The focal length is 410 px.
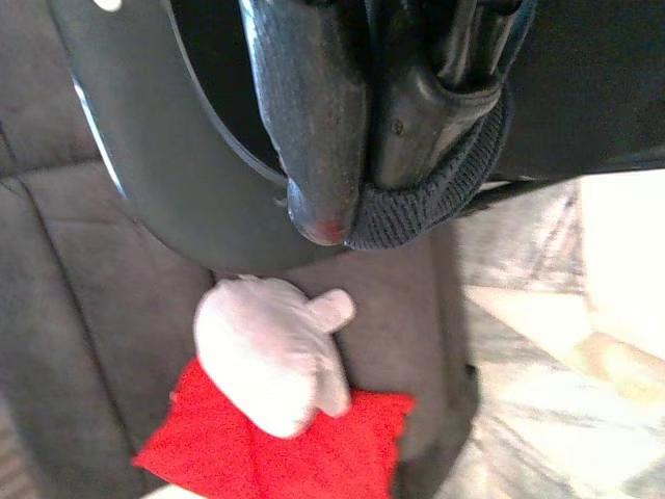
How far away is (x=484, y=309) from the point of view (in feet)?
3.231

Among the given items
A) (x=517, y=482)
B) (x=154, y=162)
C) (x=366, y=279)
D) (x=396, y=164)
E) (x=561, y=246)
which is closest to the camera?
(x=396, y=164)

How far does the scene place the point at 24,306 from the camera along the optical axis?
846mm

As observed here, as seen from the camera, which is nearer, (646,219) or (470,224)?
(646,219)

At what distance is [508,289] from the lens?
3.021 feet

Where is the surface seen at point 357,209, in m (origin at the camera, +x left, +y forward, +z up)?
(-0.005, 0.073, 0.008)

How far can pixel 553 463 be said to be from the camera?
1.015 metres

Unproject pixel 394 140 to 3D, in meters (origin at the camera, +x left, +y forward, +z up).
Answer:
(-0.009, 0.061, 0.017)

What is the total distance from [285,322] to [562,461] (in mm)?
833

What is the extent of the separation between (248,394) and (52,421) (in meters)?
0.554

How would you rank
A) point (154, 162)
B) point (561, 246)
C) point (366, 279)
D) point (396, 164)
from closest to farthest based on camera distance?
point (396, 164) → point (154, 162) → point (366, 279) → point (561, 246)

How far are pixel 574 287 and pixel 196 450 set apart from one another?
2.731ft

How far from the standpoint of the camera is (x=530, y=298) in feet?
2.934

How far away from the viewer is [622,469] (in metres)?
0.895

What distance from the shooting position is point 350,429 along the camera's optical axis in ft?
2.220

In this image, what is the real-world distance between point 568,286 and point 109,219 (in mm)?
967

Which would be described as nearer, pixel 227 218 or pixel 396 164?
pixel 396 164

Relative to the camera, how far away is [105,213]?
2.866 feet

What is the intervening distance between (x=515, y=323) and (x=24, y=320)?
3.501 ft

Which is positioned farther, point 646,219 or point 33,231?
point 33,231

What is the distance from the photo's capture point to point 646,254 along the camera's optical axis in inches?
28.05

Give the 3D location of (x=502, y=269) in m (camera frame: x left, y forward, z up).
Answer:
(-0.384, 0.915, -0.035)

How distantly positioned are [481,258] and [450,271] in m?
0.121
